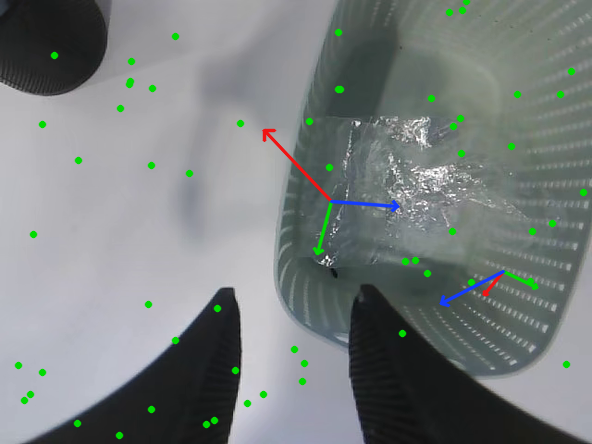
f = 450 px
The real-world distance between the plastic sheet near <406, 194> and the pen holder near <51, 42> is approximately 21.3 cm.
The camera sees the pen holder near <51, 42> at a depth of 24.0 cm.
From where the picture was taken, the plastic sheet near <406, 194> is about 27.4 cm away.
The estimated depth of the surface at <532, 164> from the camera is 28.1 cm.
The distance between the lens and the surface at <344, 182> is 26.2 cm.
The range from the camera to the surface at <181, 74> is 30.4 cm.
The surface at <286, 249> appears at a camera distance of 23.6 cm.
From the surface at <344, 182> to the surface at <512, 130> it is 12.9 cm.
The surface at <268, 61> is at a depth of 30.8 cm.
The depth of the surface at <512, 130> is 30.4 cm.
